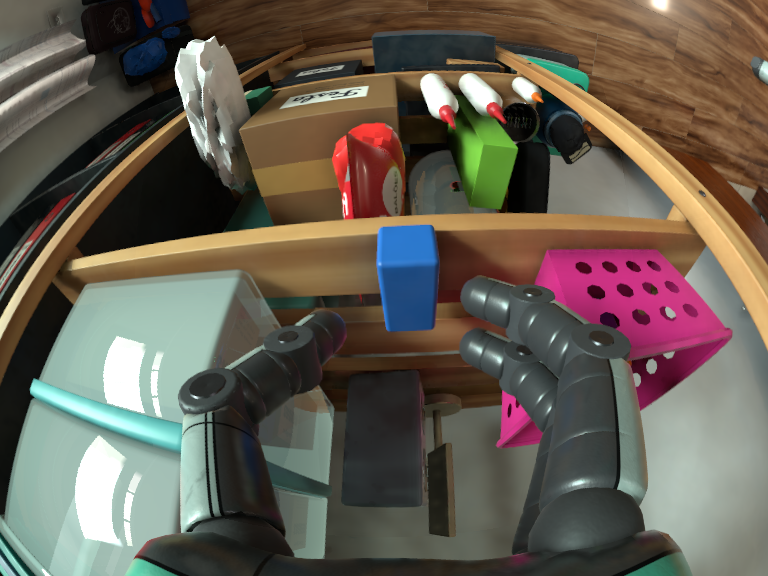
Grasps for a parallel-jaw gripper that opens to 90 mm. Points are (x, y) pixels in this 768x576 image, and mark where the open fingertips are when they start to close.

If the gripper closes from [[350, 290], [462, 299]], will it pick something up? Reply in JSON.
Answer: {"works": true}

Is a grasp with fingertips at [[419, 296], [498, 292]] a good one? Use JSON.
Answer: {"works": false, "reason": "finger_hits_object"}

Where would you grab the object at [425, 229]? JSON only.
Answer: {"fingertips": [[364, 272], [453, 268]]}

